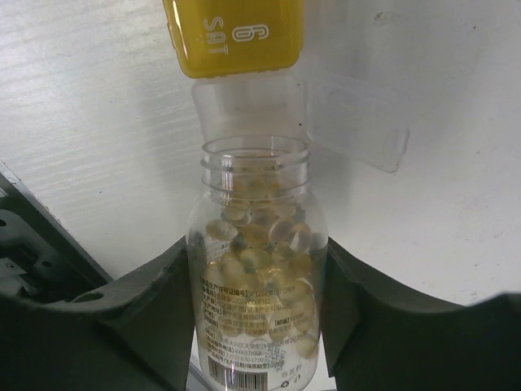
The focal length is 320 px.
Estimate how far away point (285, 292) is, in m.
0.100
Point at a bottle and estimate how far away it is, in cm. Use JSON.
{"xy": [257, 235], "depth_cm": 9.8}
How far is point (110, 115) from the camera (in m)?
0.141
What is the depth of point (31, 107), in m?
0.138
